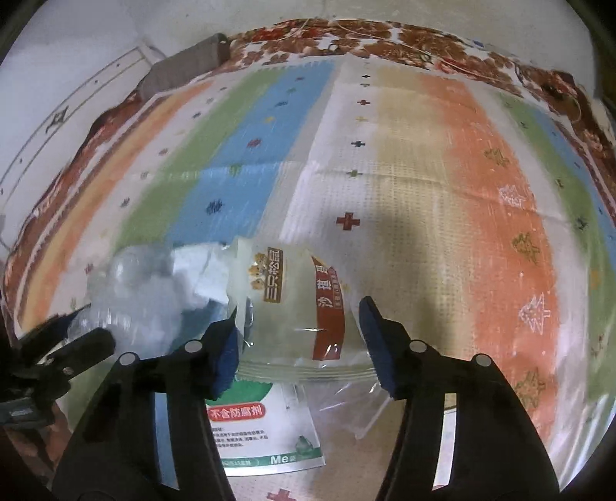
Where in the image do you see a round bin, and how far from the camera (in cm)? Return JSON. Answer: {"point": null, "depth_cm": null}
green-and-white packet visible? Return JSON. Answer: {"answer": true}
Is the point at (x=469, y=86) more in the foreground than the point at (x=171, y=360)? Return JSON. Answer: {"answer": false}
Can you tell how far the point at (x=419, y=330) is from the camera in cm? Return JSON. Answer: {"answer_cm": 14.9}
